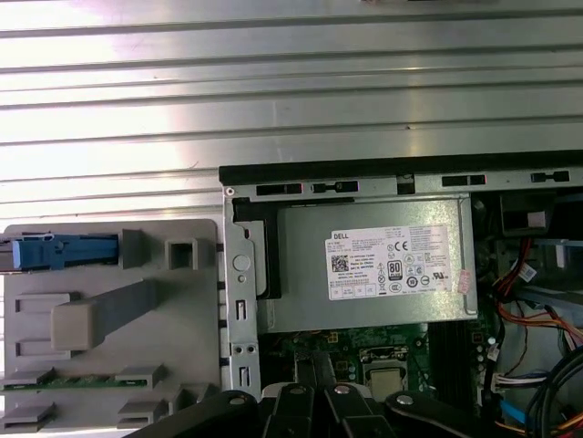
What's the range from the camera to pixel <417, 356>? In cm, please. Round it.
36
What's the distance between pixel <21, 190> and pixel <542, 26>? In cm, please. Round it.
59
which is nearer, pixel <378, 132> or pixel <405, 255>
pixel <405, 255>
